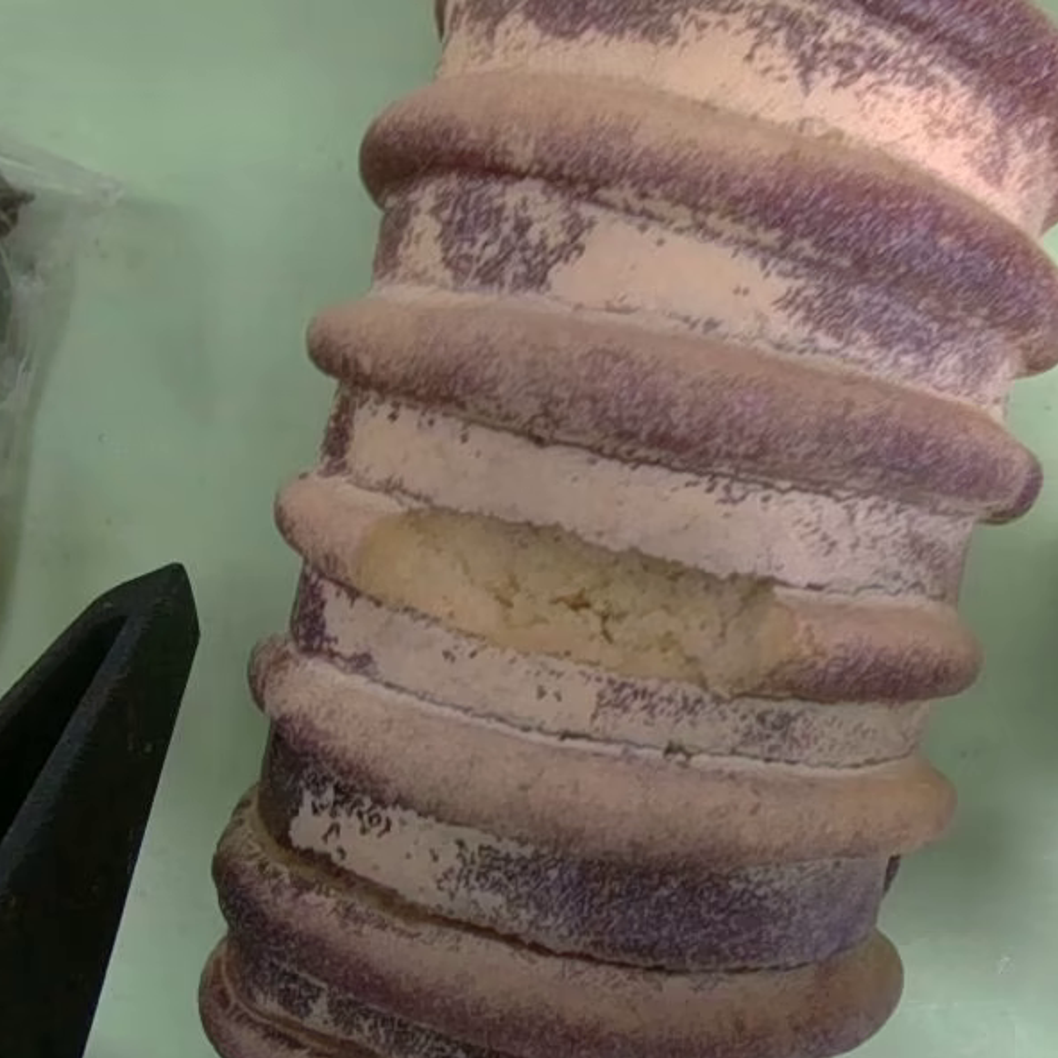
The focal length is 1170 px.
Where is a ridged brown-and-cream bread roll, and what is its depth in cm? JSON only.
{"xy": [638, 716], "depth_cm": 9.5}
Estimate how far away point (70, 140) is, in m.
0.14
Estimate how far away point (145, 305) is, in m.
0.14
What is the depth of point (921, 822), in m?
0.10
